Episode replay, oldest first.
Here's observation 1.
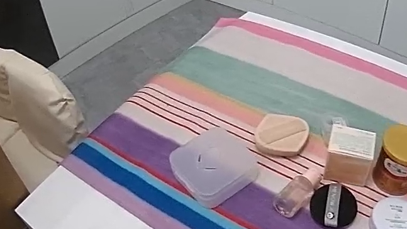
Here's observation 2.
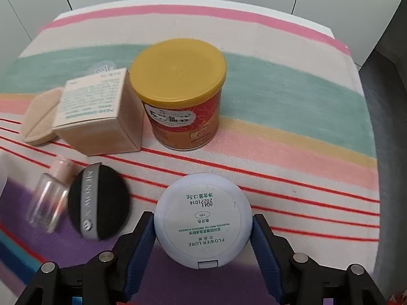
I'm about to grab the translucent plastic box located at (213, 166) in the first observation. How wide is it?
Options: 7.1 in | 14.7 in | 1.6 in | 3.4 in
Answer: 3.4 in
